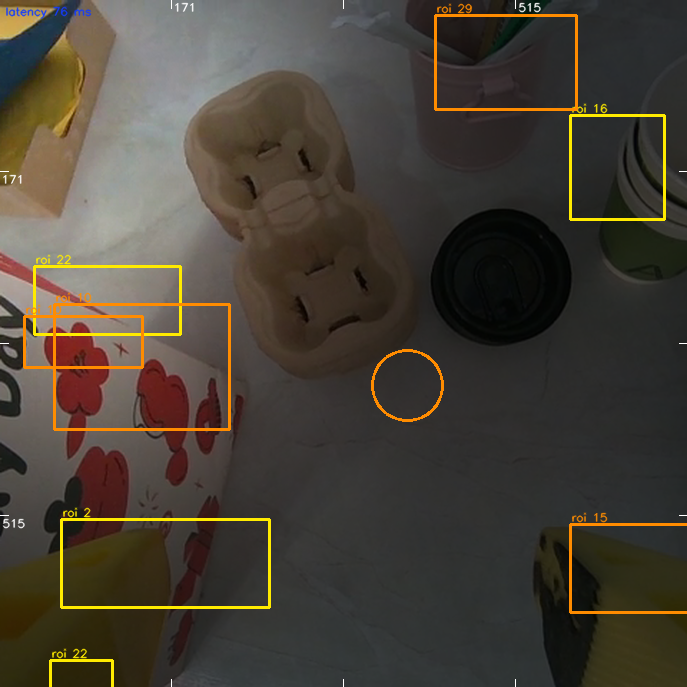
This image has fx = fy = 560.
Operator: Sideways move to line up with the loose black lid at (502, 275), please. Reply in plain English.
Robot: My estimate is 108 millimetres to the right.
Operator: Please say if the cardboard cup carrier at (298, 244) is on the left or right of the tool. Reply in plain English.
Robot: Left!
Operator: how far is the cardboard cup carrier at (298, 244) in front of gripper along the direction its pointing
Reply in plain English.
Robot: The cardboard cup carrier at (298, 244): 301 millimetres.
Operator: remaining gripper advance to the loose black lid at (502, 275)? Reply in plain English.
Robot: The loose black lid at (502, 275) is 304 millimetres ahead.
